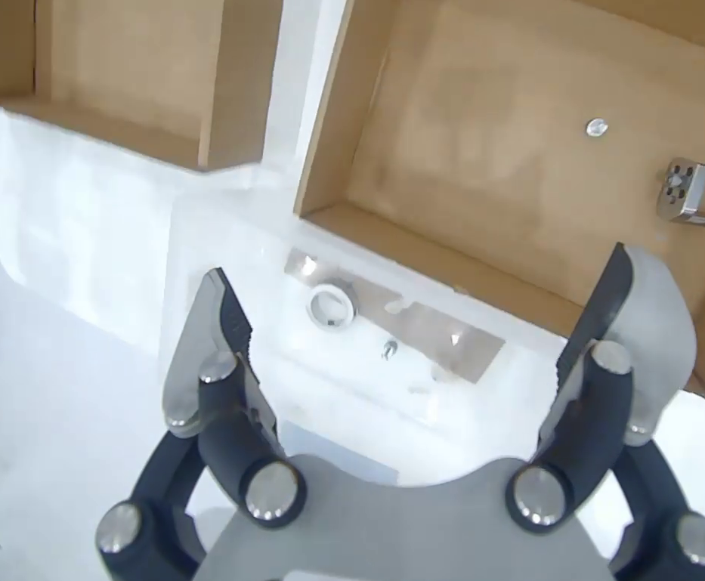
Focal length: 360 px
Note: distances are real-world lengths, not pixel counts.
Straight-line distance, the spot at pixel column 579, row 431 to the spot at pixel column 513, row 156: 23.8cm.
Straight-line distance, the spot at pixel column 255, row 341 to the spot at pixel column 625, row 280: 38.2cm.
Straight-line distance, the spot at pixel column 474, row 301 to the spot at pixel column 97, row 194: 43.7cm.
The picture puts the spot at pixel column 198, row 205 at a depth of 26.8cm.
